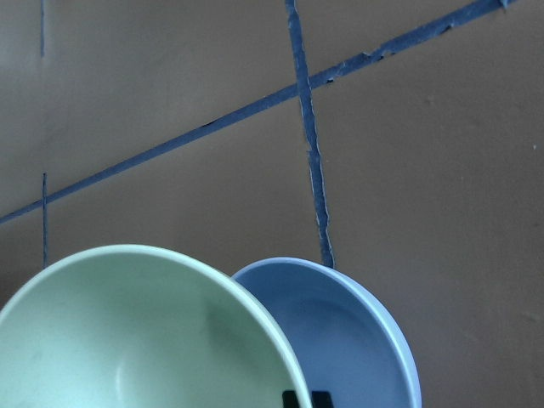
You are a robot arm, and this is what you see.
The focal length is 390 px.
(1) I'm wondering how far the point at <174, 78> is from the point at <3, 211>. Measure in inches. Reply in plain English.
Solution: It's about 16.1 inches.
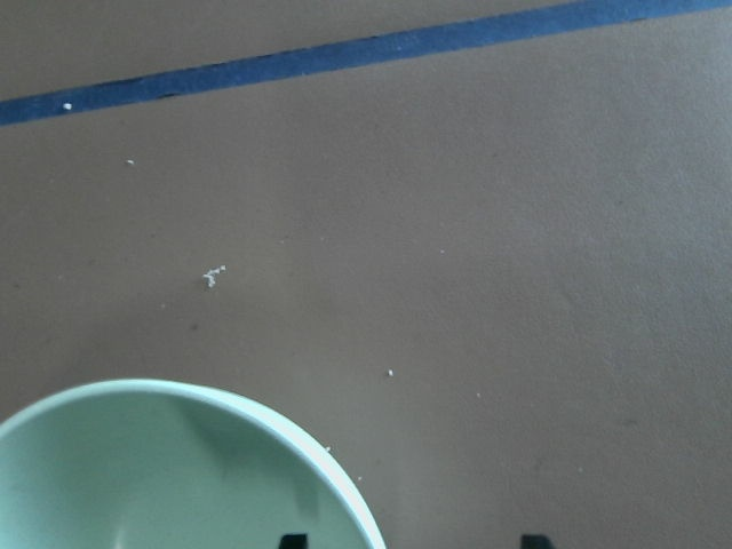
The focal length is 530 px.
(2) I'm wondering how far the point at <390, 463> is from the point at <528, 39>. Measure in inches. Reply in plain English.
Solution: It's about 6.1 inches.
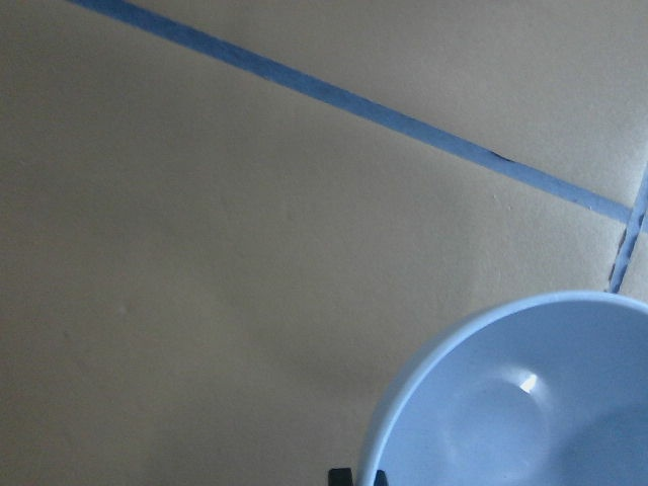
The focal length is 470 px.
(3) I'm wondering how far the point at <483, 299> is from the point at <578, 38>. Measure in inches. Reply in plain English.
Solution: It's about 6.2 inches.
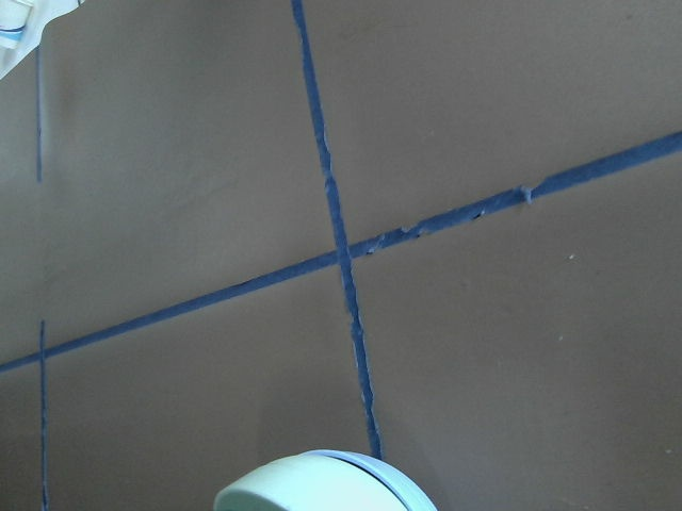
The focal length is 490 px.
(4) I'm wondering how far the point at <379, 207> is from the point at <630, 363>. Measure in inches. Reply in plain English.
Solution: It's about 6.8 inches.
